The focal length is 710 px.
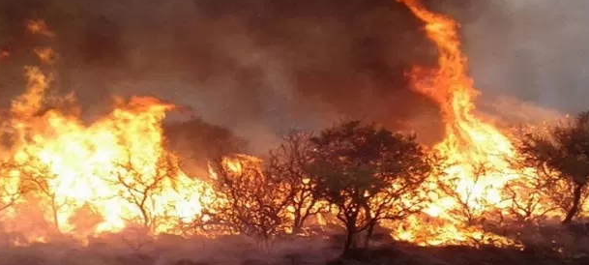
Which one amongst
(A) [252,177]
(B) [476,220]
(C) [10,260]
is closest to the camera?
(C) [10,260]

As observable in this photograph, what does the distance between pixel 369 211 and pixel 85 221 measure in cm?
831

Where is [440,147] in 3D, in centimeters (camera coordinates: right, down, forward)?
(517, 53, 2500)

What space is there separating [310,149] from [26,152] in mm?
7837

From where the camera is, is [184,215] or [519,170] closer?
[184,215]

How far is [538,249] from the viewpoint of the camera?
2088cm

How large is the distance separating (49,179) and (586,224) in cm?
1782

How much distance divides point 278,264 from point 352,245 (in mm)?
2798

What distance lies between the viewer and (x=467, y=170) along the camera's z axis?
2472cm

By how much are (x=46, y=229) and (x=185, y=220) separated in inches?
146

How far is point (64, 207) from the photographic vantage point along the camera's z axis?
20307 millimetres

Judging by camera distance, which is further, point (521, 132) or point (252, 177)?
point (521, 132)

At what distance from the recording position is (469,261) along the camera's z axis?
18673mm

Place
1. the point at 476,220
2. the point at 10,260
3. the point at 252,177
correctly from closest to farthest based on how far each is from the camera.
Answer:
1. the point at 10,260
2. the point at 252,177
3. the point at 476,220

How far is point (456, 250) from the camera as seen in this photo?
19.7m

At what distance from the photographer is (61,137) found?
20632 mm

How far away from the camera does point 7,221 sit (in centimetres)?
1935

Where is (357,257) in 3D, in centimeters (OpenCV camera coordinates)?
(155, 308, 1738)

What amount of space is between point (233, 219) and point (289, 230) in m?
1.66

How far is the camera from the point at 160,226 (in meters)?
20.2

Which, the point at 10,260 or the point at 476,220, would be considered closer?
the point at 10,260

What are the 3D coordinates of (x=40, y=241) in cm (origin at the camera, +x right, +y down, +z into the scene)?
(-652, 280, 1865)

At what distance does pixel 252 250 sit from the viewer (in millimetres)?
17623
